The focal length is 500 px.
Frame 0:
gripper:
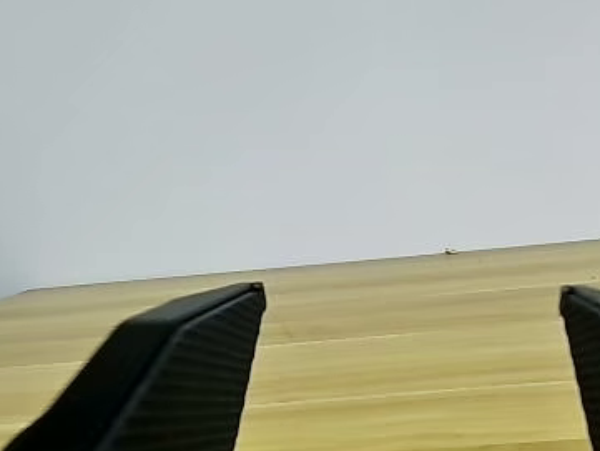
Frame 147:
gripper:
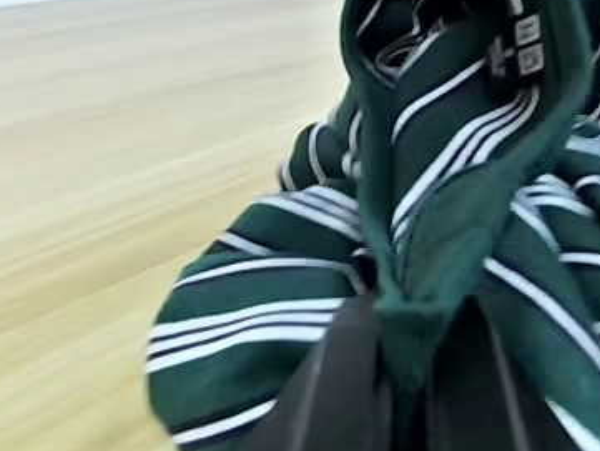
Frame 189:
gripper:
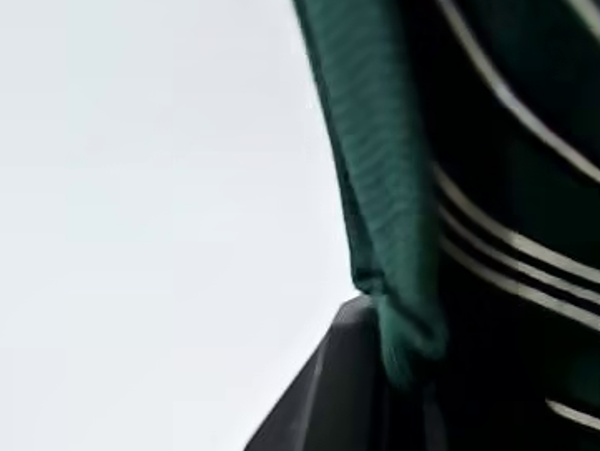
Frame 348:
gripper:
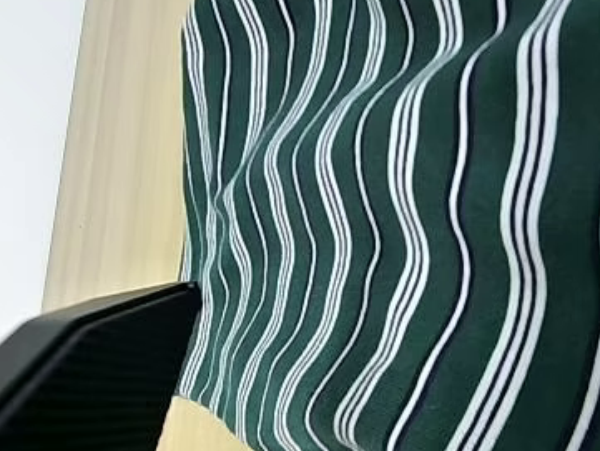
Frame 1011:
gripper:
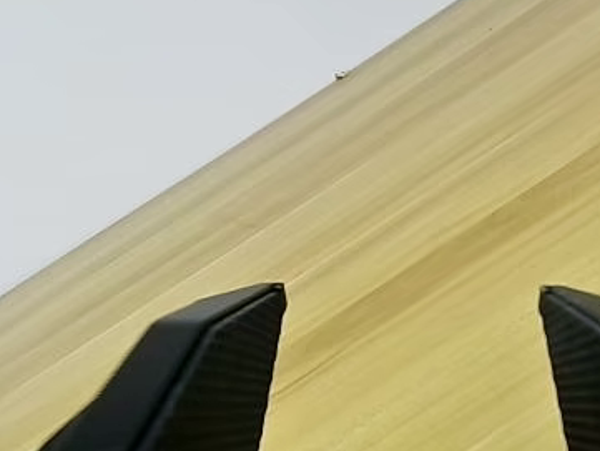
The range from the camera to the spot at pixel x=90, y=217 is 0.737 metres.
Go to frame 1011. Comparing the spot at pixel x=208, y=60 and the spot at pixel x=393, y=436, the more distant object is the spot at pixel x=208, y=60.
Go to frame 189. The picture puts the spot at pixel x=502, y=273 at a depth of 0.082 metres.
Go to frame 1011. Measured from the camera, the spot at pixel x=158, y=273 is 0.525 metres away.
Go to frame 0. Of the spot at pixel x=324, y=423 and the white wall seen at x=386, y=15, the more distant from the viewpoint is the white wall seen at x=386, y=15.
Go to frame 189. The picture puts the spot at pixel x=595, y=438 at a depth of 0.083 metres.
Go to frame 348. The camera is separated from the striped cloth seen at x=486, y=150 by 0.116 metres.
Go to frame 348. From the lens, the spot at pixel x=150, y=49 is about 0.439 metres away.
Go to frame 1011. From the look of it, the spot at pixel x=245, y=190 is 0.587 metres from the camera.
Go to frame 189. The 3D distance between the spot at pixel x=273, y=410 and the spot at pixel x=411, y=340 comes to 0.019 metres.
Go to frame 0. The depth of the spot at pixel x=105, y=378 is 0.065 metres.
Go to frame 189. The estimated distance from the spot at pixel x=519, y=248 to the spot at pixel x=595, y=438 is 0.039 metres.
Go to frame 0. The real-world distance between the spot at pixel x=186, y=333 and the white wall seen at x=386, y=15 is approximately 0.641 metres.
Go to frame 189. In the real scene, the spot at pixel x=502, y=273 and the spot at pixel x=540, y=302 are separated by 0.009 metres, point to point.
